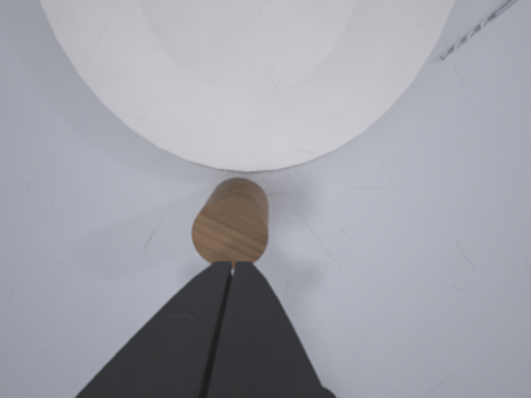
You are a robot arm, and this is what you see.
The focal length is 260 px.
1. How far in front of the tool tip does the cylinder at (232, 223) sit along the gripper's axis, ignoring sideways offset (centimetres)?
5.9 centimetres
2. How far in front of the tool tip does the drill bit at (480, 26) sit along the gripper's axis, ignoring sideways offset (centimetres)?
10.0 centimetres
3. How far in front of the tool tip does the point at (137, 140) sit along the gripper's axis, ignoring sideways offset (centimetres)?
10.9 centimetres
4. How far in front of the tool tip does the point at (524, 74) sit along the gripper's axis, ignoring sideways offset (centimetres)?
10.3 centimetres
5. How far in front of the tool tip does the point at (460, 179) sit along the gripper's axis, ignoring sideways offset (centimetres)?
10.6 centimetres
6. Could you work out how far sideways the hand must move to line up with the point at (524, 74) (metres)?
right 0.179 metres
